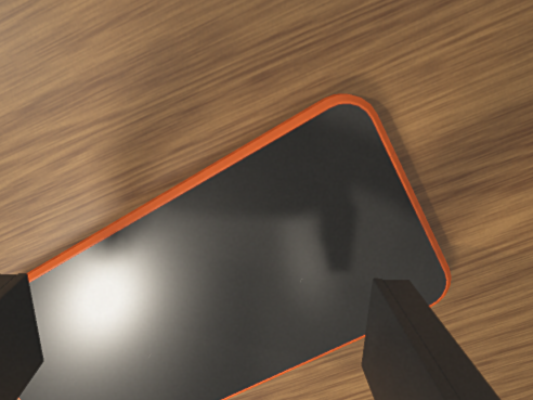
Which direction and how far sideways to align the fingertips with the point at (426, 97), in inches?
2.3 right

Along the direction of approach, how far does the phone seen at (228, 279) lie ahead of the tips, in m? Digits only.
0.026

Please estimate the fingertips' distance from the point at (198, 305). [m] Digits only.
0.029

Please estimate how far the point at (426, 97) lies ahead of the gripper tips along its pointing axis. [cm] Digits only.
3.3

